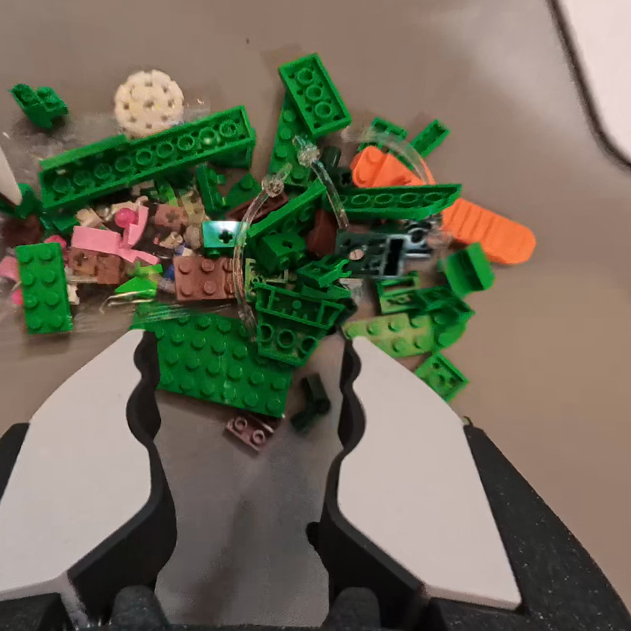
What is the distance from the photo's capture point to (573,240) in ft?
0.605

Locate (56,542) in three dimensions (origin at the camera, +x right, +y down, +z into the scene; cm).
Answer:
(-4.1, 3.6, 5.6)

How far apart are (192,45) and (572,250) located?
173 mm

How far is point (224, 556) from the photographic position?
0.460ft

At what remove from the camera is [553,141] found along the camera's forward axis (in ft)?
0.635

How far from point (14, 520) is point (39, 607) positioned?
17mm

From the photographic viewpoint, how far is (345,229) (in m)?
0.156

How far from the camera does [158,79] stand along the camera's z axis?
0.178 meters

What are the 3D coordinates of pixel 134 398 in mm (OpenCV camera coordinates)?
(-42, 19, 89)

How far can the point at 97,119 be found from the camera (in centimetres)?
17.4

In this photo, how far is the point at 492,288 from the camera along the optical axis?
176 millimetres

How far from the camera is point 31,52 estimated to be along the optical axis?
17.9cm

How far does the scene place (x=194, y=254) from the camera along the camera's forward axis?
15.9 centimetres

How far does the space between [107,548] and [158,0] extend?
0.218m

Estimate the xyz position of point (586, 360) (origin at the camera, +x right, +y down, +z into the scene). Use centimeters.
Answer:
(9.6, 1.9, 17.4)
